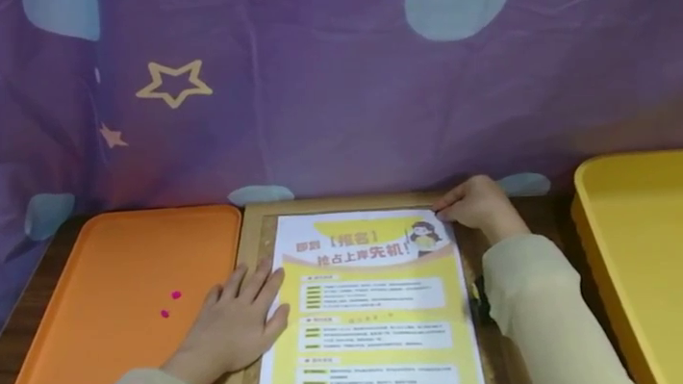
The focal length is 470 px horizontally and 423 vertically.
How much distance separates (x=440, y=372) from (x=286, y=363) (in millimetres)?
147

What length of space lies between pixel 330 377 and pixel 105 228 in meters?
0.372

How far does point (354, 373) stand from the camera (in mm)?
430

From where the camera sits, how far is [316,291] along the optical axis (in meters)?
0.505

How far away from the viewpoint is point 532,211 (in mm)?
587

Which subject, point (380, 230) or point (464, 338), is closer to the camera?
point (464, 338)

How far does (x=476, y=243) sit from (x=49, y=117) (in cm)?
47.6

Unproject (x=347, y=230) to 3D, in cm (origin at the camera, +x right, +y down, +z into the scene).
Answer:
(0.7, 5.2, 57.1)

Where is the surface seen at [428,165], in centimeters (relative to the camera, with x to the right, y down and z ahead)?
(9.6, -3.2, 54.2)

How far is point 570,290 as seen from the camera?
1.184ft

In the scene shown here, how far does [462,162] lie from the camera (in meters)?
0.540

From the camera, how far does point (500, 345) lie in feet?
1.461

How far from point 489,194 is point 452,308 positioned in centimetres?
13.3

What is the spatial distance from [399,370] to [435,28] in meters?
0.327

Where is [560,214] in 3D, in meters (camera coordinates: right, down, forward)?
(0.256, 0.031, 0.572)

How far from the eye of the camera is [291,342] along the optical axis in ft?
1.510

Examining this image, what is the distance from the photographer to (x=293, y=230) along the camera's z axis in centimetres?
57.8

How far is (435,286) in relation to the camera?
0.502 metres

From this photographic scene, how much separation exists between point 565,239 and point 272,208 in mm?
351
